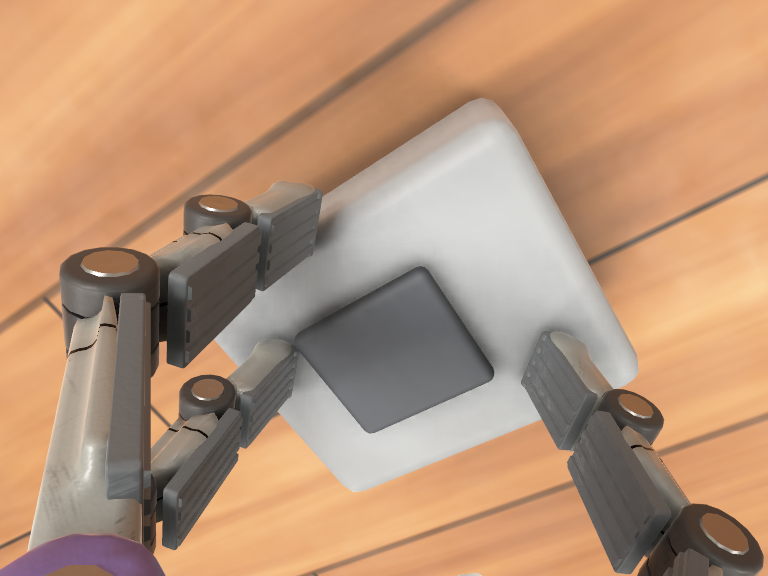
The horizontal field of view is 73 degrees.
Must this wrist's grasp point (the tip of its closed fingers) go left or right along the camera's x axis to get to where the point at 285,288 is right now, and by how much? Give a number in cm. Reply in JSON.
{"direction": "left", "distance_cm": 4.1}

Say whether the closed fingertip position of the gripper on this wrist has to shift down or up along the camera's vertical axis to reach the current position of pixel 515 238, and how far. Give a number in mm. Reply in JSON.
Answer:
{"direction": "up", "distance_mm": 32}

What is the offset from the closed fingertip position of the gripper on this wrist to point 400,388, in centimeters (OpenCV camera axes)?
(-0.5, 1.4, 1.4)

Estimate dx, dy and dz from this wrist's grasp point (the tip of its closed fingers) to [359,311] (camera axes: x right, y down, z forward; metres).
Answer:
(-0.017, -0.011, 0.003)

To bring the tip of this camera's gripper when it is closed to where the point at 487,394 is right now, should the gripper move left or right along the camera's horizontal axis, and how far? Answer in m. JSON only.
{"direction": "right", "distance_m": 0.024}

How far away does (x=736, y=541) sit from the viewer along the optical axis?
9.7 cm

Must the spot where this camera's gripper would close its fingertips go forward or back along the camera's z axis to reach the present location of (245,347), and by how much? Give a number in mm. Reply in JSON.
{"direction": "forward", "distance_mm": 22}

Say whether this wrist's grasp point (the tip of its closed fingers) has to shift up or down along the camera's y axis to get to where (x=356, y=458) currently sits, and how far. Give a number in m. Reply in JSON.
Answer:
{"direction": "down", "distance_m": 0.045}

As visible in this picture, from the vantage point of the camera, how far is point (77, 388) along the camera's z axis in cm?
6.8

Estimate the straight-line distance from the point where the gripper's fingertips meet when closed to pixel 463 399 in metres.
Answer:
0.034

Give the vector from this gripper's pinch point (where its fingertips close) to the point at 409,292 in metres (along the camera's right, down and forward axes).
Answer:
(-0.003, -0.017, -0.002)

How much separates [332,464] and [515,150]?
12.9cm

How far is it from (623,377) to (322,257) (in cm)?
10.3

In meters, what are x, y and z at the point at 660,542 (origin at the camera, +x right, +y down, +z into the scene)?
(0.057, 0.052, 0.107)

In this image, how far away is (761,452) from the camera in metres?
0.245

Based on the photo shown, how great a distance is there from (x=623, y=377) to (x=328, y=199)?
0.379ft

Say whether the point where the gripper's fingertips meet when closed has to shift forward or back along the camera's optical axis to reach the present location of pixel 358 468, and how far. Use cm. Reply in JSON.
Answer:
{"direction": "forward", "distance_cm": 4.1}

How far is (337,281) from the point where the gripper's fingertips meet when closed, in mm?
32

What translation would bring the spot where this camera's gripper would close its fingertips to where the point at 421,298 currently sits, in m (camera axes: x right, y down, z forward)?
(0.001, -0.015, -0.001)

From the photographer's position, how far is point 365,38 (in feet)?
0.601
